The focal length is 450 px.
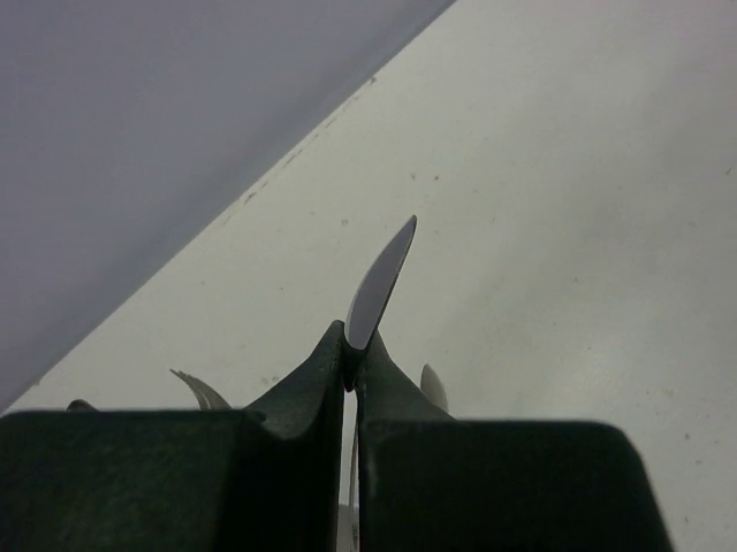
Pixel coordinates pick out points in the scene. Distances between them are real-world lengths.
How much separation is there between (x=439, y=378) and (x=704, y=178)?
0.917 feet

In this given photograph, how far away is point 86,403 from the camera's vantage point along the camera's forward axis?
475 mm

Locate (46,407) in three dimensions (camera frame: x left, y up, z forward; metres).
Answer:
(0.368, -0.143, 0.496)

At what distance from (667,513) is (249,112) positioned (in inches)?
22.49

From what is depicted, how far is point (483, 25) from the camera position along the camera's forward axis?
58.6cm

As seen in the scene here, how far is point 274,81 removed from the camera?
1.854 ft

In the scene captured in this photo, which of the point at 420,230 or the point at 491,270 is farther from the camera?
the point at 420,230

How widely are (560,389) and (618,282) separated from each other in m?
0.101

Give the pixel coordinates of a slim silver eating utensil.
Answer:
(384, 276)

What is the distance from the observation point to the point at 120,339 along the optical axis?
51.3cm

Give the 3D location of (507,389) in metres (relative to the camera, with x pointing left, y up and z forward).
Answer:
(-0.100, -0.083, 0.341)

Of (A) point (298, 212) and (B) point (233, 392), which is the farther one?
(A) point (298, 212)

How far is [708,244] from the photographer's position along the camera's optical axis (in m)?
0.345

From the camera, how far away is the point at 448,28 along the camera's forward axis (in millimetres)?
608

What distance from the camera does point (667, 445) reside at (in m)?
0.289

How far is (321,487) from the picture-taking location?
0.213 ft

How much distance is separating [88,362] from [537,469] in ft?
1.954

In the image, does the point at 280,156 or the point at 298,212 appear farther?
the point at 280,156

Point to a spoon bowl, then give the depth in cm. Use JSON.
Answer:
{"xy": [432, 385], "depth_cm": 36.1}
